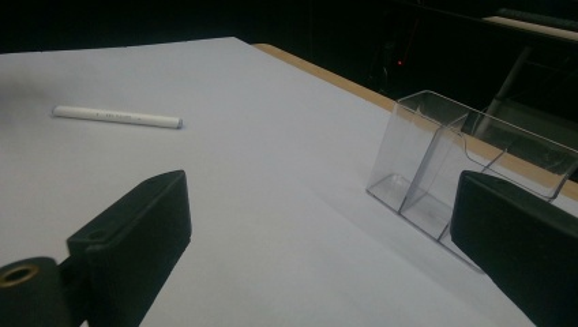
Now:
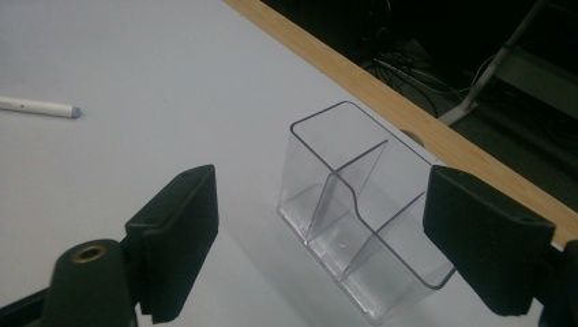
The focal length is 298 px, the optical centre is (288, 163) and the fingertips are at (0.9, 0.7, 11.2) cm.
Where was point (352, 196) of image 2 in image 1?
[463, 142]
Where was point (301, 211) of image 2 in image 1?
[387, 192]
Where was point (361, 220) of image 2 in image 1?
[472, 160]
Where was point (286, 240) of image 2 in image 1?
[380, 211]
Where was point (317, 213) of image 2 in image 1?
[412, 186]
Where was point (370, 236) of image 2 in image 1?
[483, 169]
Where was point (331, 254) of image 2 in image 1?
[425, 222]
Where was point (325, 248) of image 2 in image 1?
[418, 218]
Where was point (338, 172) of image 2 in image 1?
[447, 126]
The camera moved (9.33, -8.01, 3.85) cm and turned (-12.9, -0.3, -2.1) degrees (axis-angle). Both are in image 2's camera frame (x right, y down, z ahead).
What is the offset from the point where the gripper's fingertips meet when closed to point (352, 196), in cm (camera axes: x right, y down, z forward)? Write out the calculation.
In image 1: (463, 142)
Lens distortion: small
Without the rotation = (463, 142) rotated by (12.9, 0.3, 2.1) degrees = (474, 79)
Shift in x = 474 − 352 = 122 px
Pixels from centre = 474 − 288 = 186 px
Depth = (focal length × move right − pixels from centre × move ahead) / shift = (298 × 9.33 − 186 × 3.85) / 122 = (2780.34 − 716.1) / 122 = 2064.24 / 122 = 16.9 cm
Right of the camera = (x − centre x) × depth / focal length = (352 − 288) × 16.9 / 298 = 3.6 cm
Down from the camera = (y − centre y) × depth / focal length = (196 − 163) × 16.9 / 298 = 1.9 cm
Offset = (right, down, depth) − fingertips = (3.6, 1.9, 16.9) − (0.9, 0.7, 11.2) = (2.7, 1.2, 5.7) cm
Between the fingers? no
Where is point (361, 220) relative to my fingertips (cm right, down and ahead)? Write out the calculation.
In image 1: (472, 160)
Lens distortion: small
Without the rotation = (472, 160) rotated by (12.9, 0.3, 2.1) degrees = (480, 99)
Shift in y = 99 − 220 = -121 px
Pixels from centre = 99 − 163 = -64 px
Depth = (focal length × move down − pixels from centre × move ahead) / shift = (298 × (-8.01) − (-64) × 3.85) / (-121) = (-2386.98 − (-246.4)) / (-121) = -2140.58 / (-121) = 17.7 cm
Right of the camera = (x − centre x) × depth / focal length = (361 − 288) × 17.7 / 298 = 4.3 cm
Down from the camera = (y − centre y) × depth / focal length = (220 − 163) × 17.7 / 298 = 3.4 cm
Offset = (right, down, depth) − fingertips = (4.3, 3.4, 17.7) − (0.9, 0.7, 11.2) = (3.4, 2.7, 6.5) cm
Between the fingers? no
